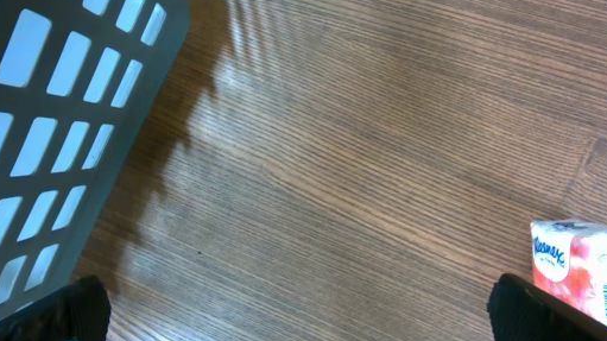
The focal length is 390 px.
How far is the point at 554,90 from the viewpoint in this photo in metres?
0.215

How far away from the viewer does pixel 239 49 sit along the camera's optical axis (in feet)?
0.801

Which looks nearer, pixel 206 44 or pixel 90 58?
pixel 90 58

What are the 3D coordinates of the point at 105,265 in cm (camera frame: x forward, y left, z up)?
(25.8, 13.3, -6.4)

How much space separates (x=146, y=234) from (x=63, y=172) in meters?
0.084

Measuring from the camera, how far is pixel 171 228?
0.823ft

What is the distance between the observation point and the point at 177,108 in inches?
9.87

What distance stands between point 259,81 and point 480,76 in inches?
5.19

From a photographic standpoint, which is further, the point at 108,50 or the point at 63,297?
the point at 108,50

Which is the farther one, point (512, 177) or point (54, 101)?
point (512, 177)

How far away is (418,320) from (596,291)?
92 millimetres

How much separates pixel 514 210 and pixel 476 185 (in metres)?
0.025

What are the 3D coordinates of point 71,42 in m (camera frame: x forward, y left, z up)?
(0.148, 0.091, 0.050)

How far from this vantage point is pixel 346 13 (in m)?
0.234

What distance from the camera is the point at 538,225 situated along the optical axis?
0.209 metres

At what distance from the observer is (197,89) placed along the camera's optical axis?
248mm

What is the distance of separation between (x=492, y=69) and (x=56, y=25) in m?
0.216

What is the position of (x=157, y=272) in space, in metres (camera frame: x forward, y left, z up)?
(0.252, 0.096, -0.067)

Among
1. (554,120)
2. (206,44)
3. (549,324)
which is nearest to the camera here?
(549,324)

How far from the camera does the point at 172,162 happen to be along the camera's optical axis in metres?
0.251

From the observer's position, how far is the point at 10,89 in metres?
0.130

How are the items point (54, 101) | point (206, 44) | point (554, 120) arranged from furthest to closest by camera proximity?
point (206, 44) > point (554, 120) > point (54, 101)

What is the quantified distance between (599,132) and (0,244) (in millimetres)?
300
